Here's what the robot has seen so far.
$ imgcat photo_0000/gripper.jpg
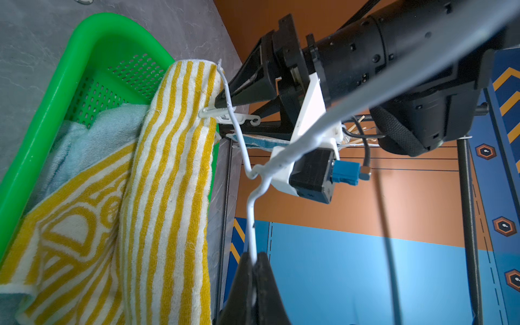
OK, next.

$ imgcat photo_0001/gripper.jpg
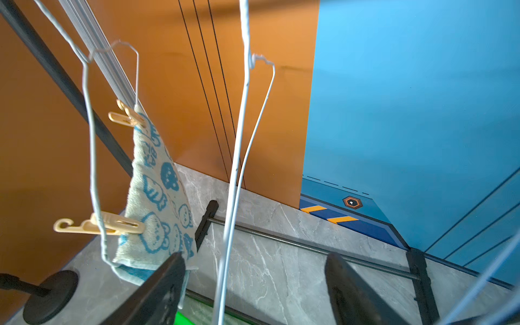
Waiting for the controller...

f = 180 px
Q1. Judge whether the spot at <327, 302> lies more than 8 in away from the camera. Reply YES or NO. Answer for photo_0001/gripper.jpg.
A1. YES.

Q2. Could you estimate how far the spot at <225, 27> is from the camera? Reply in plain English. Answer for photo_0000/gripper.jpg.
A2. Roughly 24.8 in from the viewpoint.

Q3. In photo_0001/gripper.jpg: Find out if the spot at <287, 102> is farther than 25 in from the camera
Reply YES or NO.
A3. NO.

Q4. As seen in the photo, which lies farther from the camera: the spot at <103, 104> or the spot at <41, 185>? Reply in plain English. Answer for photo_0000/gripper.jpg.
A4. That's the spot at <103, 104>.

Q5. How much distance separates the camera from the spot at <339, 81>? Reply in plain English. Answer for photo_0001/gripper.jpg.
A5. Roughly 12.5 in from the viewpoint.

